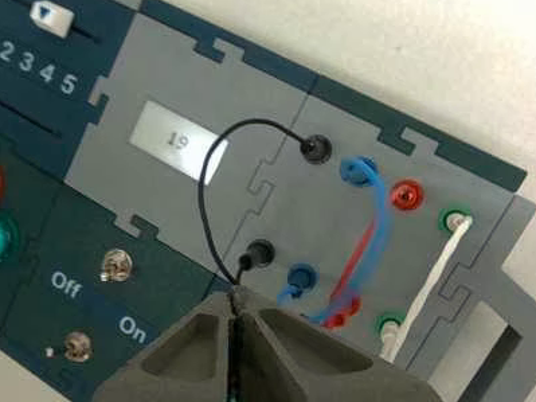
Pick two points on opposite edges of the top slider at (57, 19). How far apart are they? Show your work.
Actual span ≈ 2.2 cm
Edges: (31, 8), (72, 26)
Span in the image = √((72 − 31)² + (26 − 8)²) = 45 px
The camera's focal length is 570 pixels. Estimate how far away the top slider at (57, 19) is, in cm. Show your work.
Distance = focal length × actual span ÷ span in the image = 570 × 2.2 ÷ 45 = 27.9 cm
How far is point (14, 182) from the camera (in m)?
0.325
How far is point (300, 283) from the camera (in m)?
0.269
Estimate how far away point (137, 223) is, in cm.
30.1
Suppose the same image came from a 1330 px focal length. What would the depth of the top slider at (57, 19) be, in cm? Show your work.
Distance = focal length × actual span ÷ span in the image = 1330 × 2.2 ÷ 45 = 65.0 cm
